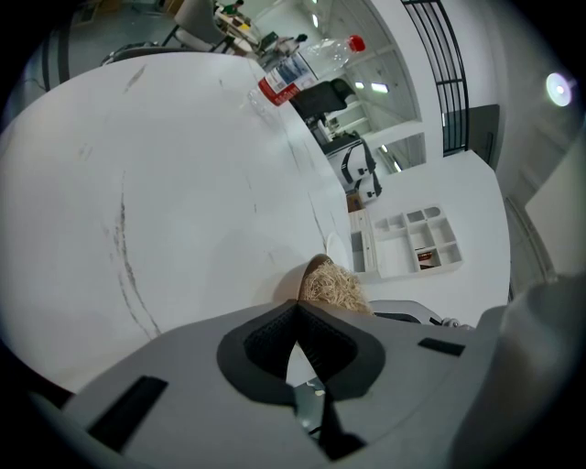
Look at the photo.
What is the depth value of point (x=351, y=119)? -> 500.5cm
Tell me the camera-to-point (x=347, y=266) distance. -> 38.7cm
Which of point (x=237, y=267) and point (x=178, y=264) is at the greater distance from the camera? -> Point (x=237, y=267)
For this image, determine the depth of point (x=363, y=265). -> 198.3cm
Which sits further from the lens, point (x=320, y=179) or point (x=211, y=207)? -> Point (x=320, y=179)
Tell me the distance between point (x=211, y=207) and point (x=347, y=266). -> 37.6cm
